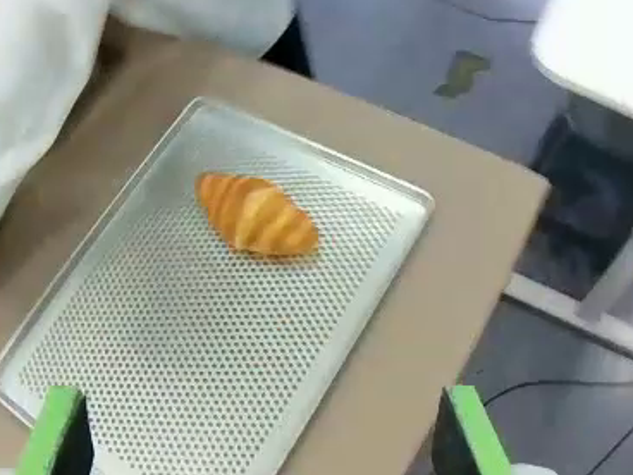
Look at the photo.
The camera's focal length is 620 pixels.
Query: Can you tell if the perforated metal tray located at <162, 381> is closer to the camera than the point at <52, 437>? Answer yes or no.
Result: No.
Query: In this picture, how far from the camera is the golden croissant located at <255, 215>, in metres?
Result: About 0.594m.
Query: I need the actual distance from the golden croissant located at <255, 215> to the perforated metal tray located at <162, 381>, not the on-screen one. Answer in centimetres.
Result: About 18.3cm.
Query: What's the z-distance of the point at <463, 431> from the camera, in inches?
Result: About 5.0in.
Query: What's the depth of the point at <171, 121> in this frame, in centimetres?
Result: About 71.5cm.
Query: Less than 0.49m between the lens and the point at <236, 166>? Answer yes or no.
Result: No.
